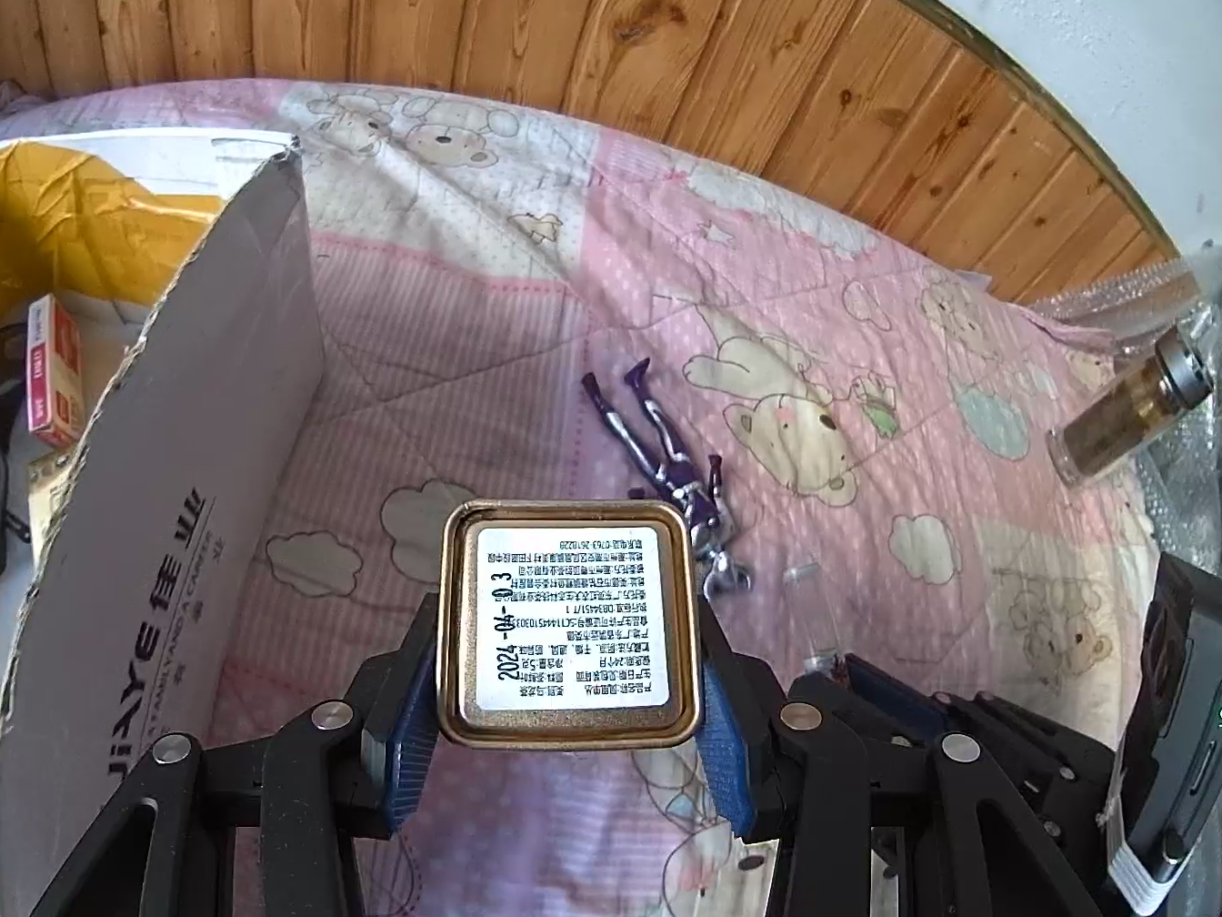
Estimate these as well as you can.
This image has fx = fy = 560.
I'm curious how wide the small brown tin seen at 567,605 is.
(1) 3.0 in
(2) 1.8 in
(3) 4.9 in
2
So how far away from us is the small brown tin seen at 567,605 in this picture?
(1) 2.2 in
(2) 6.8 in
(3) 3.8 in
3
